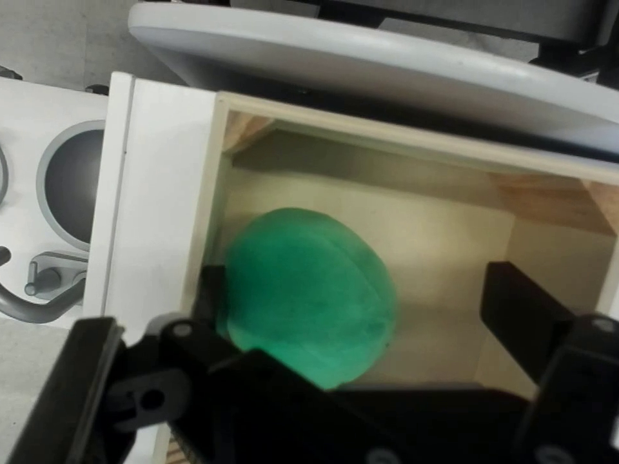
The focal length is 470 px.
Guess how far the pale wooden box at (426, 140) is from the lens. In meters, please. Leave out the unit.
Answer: 0.149
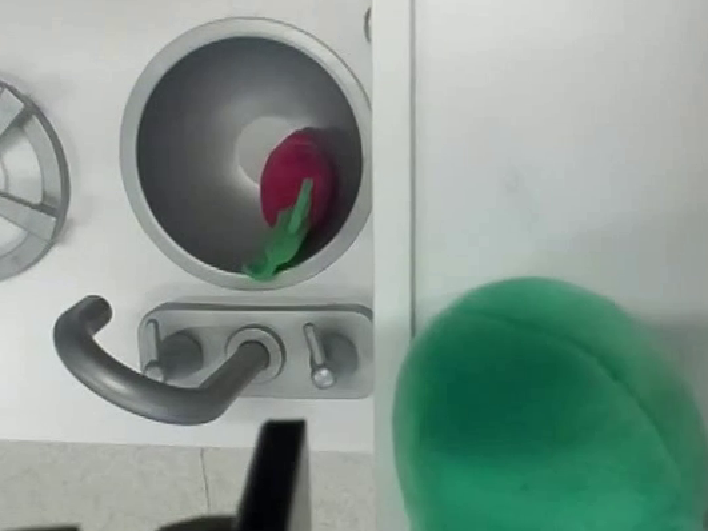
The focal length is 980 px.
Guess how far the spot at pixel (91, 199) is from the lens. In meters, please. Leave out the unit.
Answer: 0.632
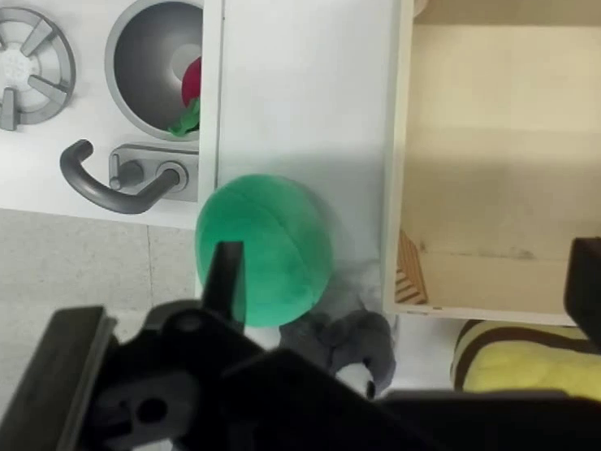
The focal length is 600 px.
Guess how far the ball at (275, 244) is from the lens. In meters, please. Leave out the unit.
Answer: 0.239
